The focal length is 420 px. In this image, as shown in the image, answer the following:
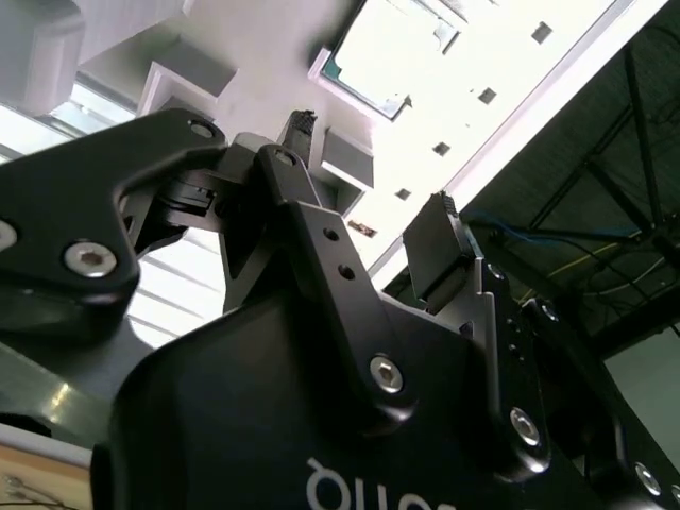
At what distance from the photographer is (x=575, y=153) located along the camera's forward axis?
1111 millimetres

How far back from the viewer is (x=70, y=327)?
6.0 centimetres

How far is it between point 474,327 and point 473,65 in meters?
0.183

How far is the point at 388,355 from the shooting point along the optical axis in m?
0.073

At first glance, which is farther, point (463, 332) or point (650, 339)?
point (650, 339)

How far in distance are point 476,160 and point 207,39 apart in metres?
0.174

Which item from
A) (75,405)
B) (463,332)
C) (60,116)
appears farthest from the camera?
(60,116)

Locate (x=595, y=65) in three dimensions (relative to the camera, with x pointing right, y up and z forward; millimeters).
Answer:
(142, 103, 229)

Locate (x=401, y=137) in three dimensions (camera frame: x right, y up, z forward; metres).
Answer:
(0.039, 0.071, 0.259)

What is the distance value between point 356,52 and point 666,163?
1279mm

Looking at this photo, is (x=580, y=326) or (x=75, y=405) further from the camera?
(x=580, y=326)

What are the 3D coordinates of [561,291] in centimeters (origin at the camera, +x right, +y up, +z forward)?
(74.7, -12.7, 139.7)

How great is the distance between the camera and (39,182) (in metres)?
0.068

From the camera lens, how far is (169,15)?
0.198 metres

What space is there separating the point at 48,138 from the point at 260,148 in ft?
0.761

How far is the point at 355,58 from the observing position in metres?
0.214

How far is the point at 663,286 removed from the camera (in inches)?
55.17

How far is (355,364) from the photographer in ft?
0.223

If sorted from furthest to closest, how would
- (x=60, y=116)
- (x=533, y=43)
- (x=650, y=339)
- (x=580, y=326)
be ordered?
(x=580, y=326), (x=650, y=339), (x=60, y=116), (x=533, y=43)

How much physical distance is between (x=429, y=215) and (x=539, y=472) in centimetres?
9.8

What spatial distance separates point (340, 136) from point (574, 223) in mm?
1209

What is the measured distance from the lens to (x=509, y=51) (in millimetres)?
228
